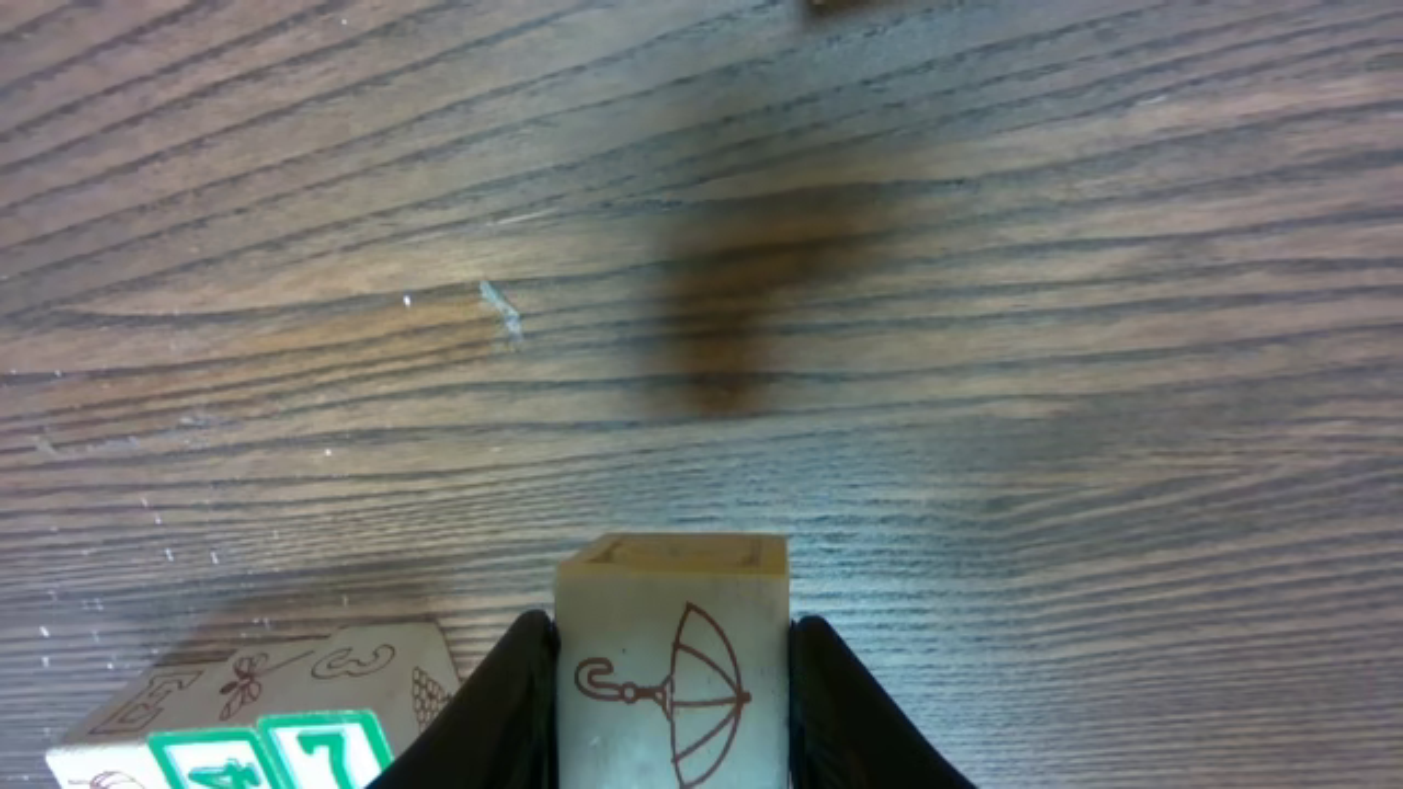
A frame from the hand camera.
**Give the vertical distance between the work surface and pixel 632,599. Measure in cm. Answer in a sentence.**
Measured up from the work surface, pixel 632,599 is at 6.8cm.

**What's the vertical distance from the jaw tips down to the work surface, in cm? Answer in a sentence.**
To bring its tips level with the work surface, the hand must descend 6.2cm.

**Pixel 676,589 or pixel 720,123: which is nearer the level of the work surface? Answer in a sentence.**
The one that's lower is pixel 720,123.

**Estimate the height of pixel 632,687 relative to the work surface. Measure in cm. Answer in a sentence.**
Measured up from the work surface, pixel 632,687 is at 7.2cm.

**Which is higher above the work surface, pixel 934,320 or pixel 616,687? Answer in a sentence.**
Of pixel 934,320 and pixel 616,687, pixel 616,687 is higher.

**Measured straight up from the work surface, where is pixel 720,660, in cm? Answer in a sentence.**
Measured up from the work surface, pixel 720,660 is at 7.0cm.

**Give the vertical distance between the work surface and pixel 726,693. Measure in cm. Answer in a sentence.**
Measured up from the work surface, pixel 726,693 is at 7.2cm.

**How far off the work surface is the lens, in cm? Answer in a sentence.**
The camera is 13.9cm above the work surface.

